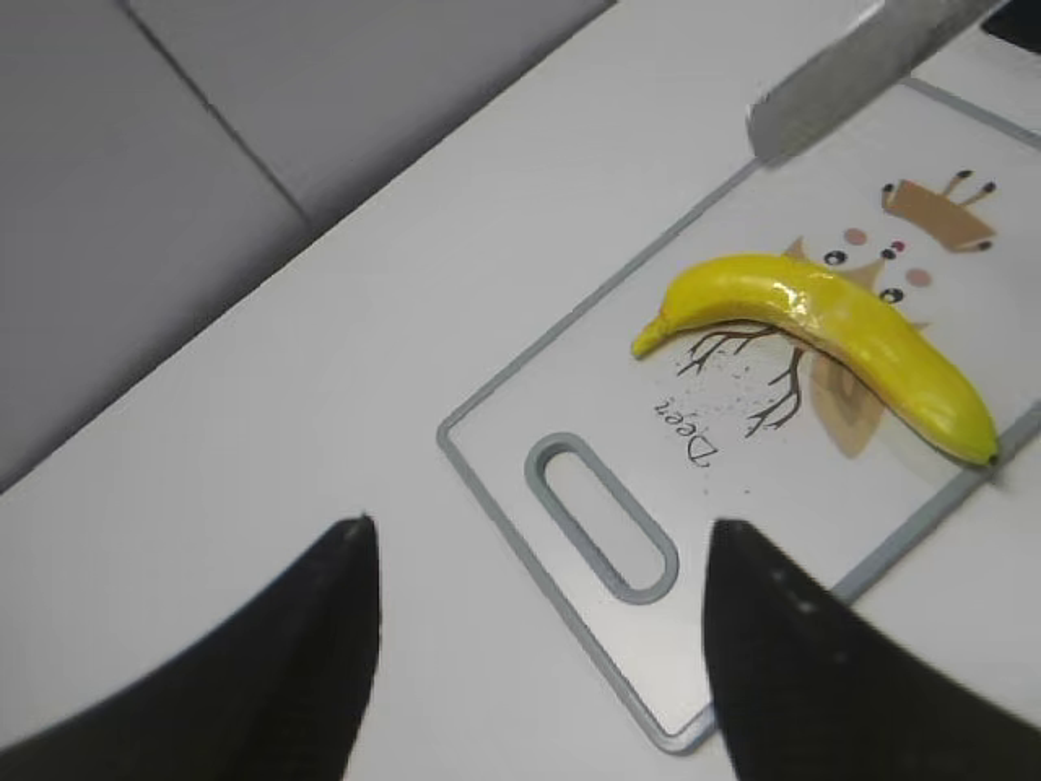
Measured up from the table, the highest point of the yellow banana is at 4.2 cm.
